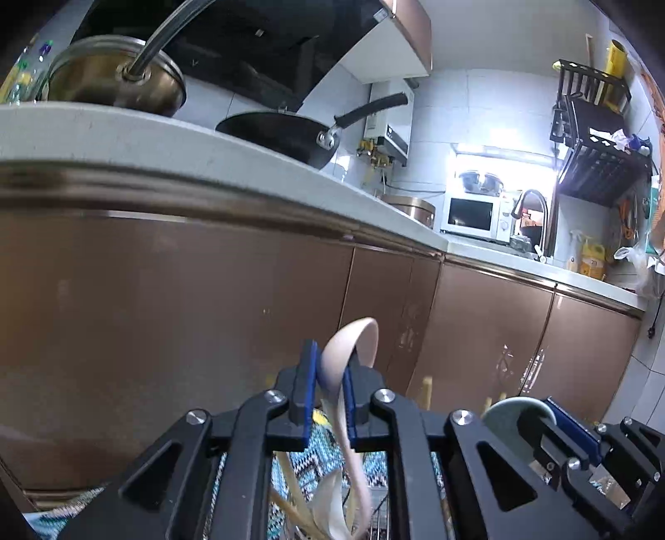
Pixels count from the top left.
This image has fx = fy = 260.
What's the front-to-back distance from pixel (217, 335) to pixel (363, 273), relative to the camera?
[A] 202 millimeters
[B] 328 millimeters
A
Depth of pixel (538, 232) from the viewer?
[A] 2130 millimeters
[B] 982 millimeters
B
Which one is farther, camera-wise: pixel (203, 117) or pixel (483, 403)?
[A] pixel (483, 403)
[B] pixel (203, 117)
A
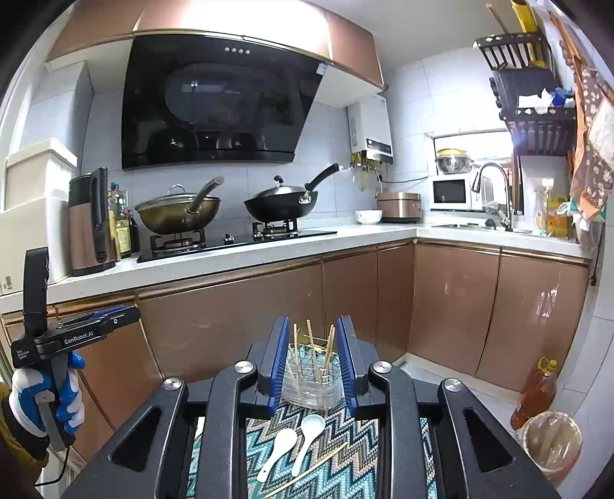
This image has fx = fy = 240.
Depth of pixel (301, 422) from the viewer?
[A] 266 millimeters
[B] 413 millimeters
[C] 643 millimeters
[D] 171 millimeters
B
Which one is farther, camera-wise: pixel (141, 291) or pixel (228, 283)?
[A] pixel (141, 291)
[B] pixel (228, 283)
B
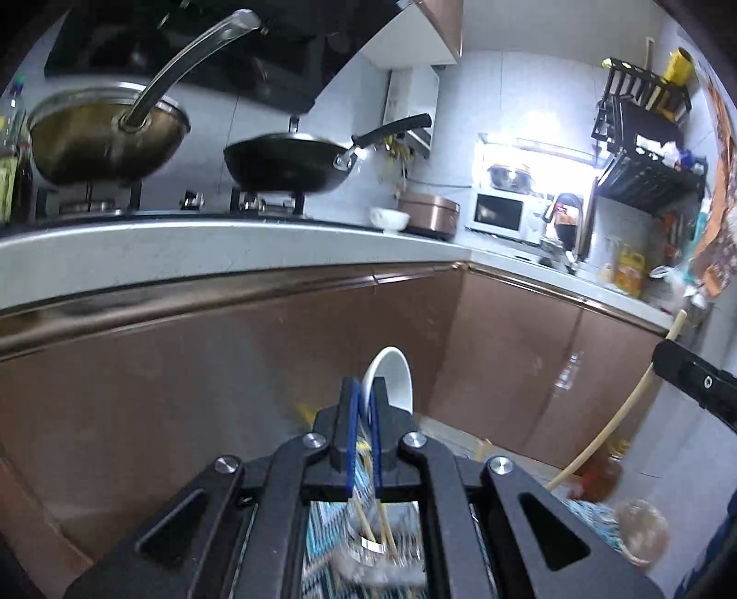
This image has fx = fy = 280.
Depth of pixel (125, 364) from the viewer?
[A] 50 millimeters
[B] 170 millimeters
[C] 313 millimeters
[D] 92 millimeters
B
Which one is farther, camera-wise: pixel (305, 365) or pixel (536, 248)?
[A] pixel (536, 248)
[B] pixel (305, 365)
A
